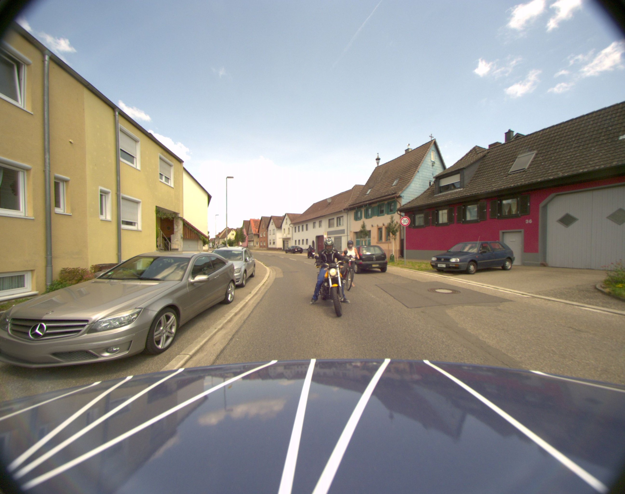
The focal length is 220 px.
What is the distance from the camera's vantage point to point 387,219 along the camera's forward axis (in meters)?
22.2

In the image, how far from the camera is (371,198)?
80.8ft

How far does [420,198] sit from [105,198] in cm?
2039

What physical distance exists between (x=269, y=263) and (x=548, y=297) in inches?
714

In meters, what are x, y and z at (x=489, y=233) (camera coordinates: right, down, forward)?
(10.91, -0.96, 13.60)

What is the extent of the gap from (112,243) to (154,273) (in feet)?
17.5

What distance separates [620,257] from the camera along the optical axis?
932 centimetres

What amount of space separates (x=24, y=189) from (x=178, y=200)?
8.05 metres

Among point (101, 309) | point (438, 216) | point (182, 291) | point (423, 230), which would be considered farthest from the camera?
point (423, 230)

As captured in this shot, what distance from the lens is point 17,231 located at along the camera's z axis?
5413 mm

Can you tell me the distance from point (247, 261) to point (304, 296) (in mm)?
3152

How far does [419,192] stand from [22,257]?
2450cm

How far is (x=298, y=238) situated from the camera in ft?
148

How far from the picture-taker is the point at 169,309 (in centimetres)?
335

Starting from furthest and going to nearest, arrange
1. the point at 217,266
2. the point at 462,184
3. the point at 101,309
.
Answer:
the point at 462,184 > the point at 217,266 > the point at 101,309

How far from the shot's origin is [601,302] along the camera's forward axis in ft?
17.4

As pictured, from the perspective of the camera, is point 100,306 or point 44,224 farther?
point 44,224

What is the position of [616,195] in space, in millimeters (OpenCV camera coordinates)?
(12935, -2317, 9361)

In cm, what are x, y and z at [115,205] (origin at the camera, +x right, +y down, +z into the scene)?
(-757, -168, 840)

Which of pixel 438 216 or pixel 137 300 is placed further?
pixel 438 216

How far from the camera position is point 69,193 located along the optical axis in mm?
6706

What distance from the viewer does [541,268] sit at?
37.3 ft

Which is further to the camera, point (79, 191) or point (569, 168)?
point (569, 168)
